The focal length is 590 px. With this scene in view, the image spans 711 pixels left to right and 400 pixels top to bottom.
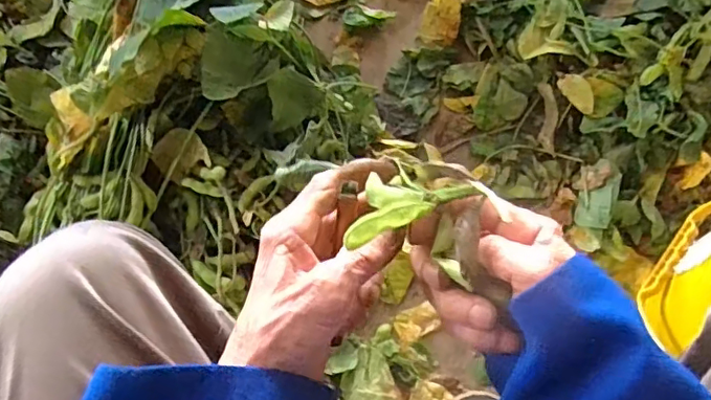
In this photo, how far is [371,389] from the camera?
629 millimetres

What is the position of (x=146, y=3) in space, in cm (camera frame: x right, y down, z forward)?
(-22.1, -20.7, 61.9)

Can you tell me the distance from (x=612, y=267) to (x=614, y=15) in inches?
11.52

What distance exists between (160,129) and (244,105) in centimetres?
9.3

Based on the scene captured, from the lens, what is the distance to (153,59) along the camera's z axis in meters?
0.612

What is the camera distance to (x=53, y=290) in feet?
1.015

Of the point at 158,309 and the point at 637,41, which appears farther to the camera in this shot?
the point at 637,41

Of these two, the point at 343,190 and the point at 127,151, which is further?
the point at 127,151

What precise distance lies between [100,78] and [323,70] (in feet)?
0.859

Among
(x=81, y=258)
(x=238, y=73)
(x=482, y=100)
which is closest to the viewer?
(x=81, y=258)

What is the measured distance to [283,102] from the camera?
61.7 centimetres

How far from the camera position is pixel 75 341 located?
11.98 inches

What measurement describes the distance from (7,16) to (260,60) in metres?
0.411

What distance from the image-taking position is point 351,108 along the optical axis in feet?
2.313

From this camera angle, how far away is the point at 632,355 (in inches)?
10.26

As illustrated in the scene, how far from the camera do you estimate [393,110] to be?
74.6 centimetres

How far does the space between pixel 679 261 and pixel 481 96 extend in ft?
0.976

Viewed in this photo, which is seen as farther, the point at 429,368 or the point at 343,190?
the point at 429,368

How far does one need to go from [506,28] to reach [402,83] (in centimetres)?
14.8

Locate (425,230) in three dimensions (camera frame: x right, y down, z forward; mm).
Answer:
(37, 16, 306)

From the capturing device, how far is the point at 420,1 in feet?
2.644

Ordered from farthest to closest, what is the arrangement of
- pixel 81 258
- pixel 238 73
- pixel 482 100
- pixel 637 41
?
1. pixel 482 100
2. pixel 637 41
3. pixel 238 73
4. pixel 81 258

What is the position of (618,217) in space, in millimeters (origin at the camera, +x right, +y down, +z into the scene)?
(297, 20, 665)
